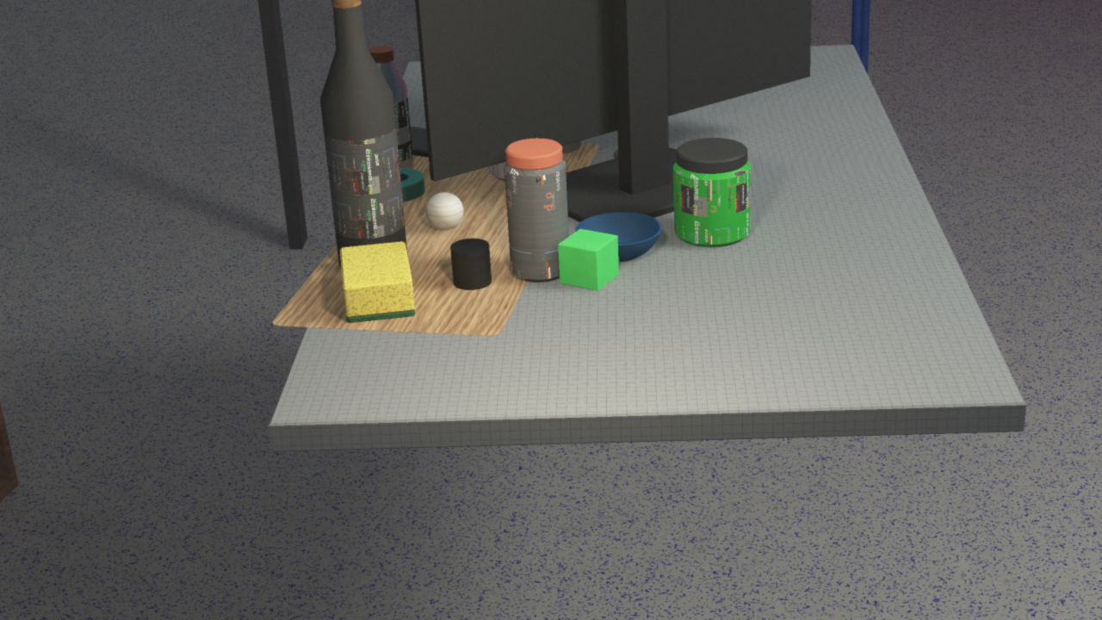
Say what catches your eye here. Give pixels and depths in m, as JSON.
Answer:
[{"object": "bowl", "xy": [628, 230], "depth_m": 1.797}, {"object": "ball", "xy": [444, 211], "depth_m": 1.833}]

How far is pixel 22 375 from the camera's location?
10.764 ft

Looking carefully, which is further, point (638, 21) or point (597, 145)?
point (597, 145)

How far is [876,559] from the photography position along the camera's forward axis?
100.37 inches

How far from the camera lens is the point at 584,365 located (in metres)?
1.538

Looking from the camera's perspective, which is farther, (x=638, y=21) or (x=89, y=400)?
(x=89, y=400)

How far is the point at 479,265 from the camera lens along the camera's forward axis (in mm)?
1697

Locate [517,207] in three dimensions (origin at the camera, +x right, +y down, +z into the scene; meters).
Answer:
(-0.034, -0.106, 1.680)

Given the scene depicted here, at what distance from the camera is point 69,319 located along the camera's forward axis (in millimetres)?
3514

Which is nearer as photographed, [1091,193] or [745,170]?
[745,170]

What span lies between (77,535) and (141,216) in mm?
1466

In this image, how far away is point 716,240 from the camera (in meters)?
1.767

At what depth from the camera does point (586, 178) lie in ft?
6.425

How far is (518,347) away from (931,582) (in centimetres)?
115.6

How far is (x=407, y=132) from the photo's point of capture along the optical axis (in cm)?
202.6

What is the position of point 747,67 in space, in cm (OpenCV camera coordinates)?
(23.8, -29.3, 197.6)

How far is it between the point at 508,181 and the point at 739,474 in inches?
49.15

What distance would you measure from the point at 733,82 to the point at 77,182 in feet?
9.004
